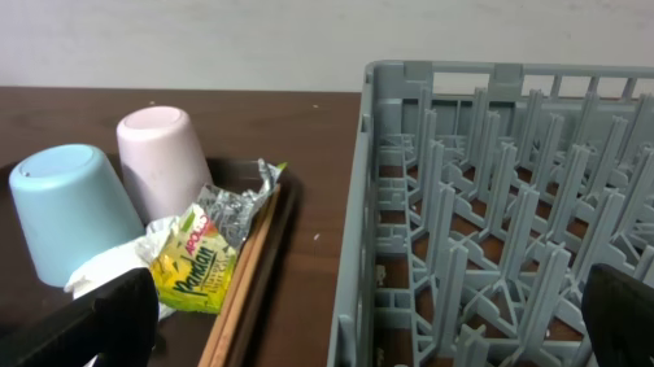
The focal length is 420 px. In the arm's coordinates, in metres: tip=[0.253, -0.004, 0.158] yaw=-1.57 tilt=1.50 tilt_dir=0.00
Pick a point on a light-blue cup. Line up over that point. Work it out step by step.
Light-blue cup: at (78, 215)
Going straight down, the gripper lands: below the picture
Error right in the picture: about -0.197 m
Error up in the picture: about 0.156 m
Picture right, in the arm's axes = (cos(yaw), sin(yaw)) = (cos(-1.57), sin(-1.57)) = (0.001, -1.000)
Picture up, in the arm's axes = (-sin(yaw), cos(yaw)) = (1.000, 0.001)
Move = error right * picture right + error up * picture up = -0.197 * (0.001, -1.000) + 0.156 * (1.000, 0.001) = (0.156, 0.197) m
Goal = tip + move = (0.253, -0.004) + (0.156, 0.197) = (0.409, 0.193) m
Length of the move = sqrt(0.156^2 + 0.197^2) = 0.251 m
Already lined up (within 0.02 m)? 0.251 >= 0.02, so no
